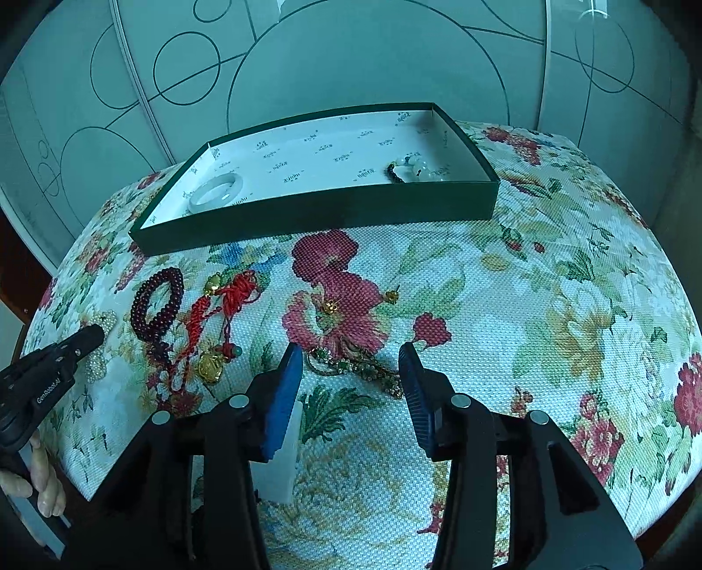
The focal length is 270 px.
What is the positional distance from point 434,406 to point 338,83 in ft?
1.435

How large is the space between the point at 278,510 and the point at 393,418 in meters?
0.074

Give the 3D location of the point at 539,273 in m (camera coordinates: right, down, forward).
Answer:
(0.128, -0.006, 0.152)

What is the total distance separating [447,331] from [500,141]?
0.961 feet

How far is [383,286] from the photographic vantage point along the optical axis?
16.3cm

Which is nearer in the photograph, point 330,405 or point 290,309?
point 330,405

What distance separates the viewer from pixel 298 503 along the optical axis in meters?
0.092

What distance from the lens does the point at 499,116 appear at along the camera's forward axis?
1.138 ft

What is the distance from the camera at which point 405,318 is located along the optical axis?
0.482ft

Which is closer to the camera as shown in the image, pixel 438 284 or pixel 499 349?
pixel 499 349

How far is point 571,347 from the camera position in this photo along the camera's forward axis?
0.117 meters

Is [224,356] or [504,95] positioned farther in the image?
[504,95]

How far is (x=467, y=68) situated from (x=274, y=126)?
12.18 inches

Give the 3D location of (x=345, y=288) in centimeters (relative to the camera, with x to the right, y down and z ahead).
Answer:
(-0.4, 0.3, 16.6)

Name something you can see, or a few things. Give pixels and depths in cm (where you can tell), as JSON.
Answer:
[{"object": "green box", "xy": [316, 215], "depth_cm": 18.9}, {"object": "white stone slab", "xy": [285, 452]}, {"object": "bead bracelet", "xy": [416, 168]}, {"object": "white bangle", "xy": [217, 189]}, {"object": "green-and-gold chain", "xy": [356, 368]}]

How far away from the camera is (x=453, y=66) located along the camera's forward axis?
294 mm

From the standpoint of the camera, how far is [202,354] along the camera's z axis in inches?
5.79

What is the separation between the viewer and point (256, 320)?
15.9 centimetres
